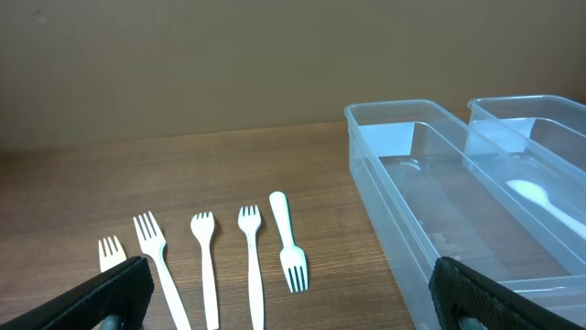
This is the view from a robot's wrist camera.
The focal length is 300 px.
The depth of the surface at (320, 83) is 59.4cm.
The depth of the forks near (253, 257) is 32.7cm.
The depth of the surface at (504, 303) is 6.4cm.
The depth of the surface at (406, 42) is 56.5cm.
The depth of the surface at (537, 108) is 42.4cm.
